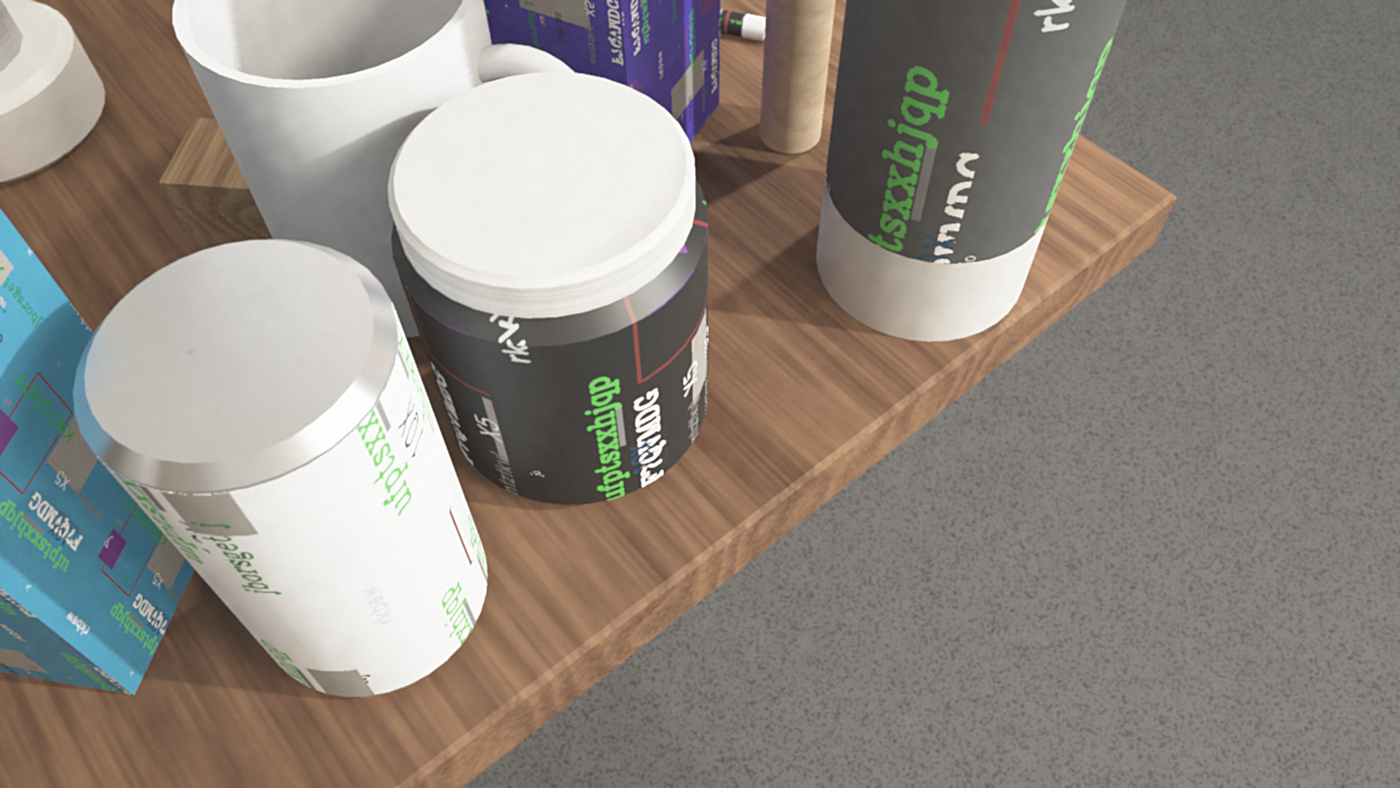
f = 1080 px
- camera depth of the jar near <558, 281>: 25.6 cm.
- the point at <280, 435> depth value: 21.0 cm.
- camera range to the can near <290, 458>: 21.0 cm.
